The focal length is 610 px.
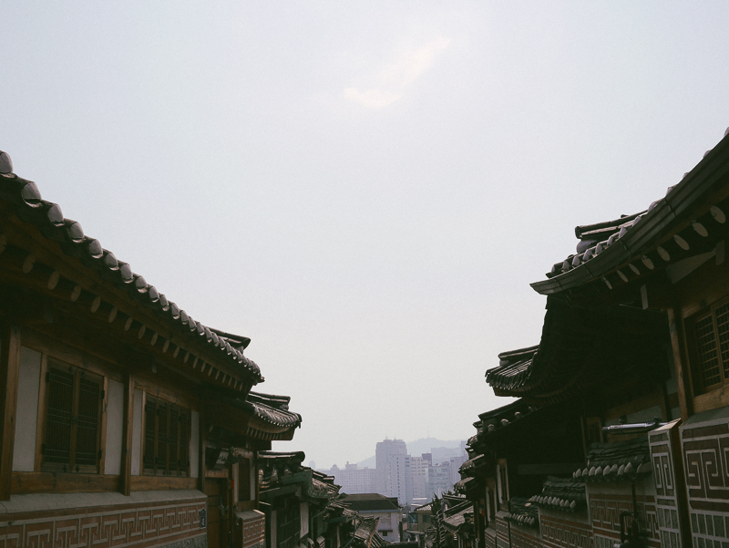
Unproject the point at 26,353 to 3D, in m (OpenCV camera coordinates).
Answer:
(-3.65, 0.86, 6.62)

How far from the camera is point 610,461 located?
810 centimetres

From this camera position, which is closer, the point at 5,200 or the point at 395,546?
the point at 5,200

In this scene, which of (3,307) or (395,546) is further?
(395,546)

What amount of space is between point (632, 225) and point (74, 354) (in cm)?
655

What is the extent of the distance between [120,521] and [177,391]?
324 centimetres

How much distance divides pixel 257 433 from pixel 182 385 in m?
3.30

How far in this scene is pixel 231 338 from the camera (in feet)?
49.0

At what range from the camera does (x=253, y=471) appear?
56.2ft

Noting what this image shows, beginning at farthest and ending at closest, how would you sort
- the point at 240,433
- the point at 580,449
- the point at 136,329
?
the point at 580,449
the point at 240,433
the point at 136,329

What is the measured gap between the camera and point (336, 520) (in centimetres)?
3462

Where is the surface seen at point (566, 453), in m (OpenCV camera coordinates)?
(5.52, 4.91, 16.77)

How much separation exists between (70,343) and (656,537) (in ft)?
23.8

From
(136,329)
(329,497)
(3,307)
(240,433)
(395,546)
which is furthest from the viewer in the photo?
(395,546)

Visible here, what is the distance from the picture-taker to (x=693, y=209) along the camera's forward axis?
4.73 m

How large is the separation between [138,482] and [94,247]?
5.13 meters

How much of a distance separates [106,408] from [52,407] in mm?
1437

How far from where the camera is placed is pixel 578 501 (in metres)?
9.69

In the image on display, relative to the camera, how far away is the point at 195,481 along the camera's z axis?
12.3 metres

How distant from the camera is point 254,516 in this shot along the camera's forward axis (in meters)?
16.2

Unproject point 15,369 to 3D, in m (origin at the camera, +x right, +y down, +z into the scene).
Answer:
(-3.57, 0.98, 6.26)

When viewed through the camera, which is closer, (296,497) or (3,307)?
(3,307)

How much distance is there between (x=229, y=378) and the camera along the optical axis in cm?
1145
